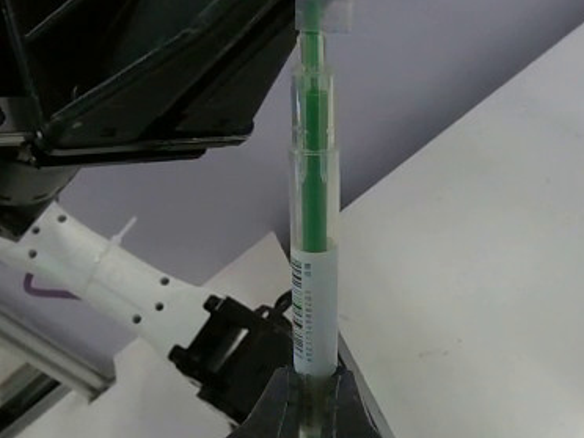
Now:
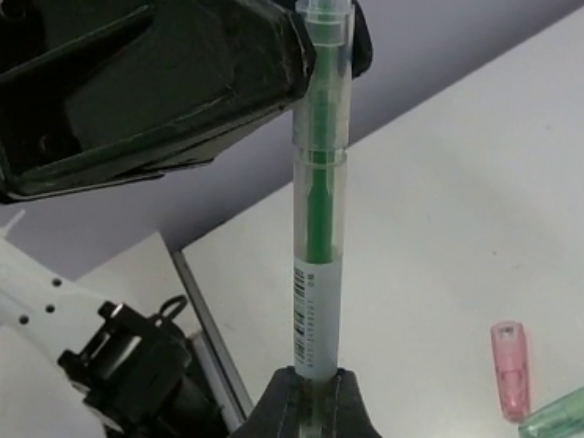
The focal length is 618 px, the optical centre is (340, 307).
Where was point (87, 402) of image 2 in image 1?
[200, 397]
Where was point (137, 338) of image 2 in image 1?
[244, 330]
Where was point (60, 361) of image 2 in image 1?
[171, 357]
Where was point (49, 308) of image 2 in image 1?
[158, 306]
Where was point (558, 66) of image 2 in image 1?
out of view
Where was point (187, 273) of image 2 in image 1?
hidden
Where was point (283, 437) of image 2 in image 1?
on the gripper
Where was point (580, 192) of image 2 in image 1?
out of view
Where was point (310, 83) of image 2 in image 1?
moved
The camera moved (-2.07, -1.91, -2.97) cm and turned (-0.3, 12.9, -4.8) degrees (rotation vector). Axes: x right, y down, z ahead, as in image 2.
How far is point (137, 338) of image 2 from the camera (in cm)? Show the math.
In image 1: (244, 330)
Lens distortion: small
Corrected for the turn = (244, 330) rotated by (0.3, -12.9, 4.8) degrees = (92, 313)
Disparity in x = 92 − 137 = -45 px
Pixels from centre = 92 − 340 = -248 px
Depth = (focal length × move right − pixels from centre × move ahead) / disparity = (618 × (-2.07) − (-248) × (-2.97)) / (-45) = (-1279.26 − 736.56) / (-45) = -2015.82 / (-45) = 44.8 cm
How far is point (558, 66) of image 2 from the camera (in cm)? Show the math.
In image 1: out of view, so can't triangulate
Depth ≈ 71.8 cm
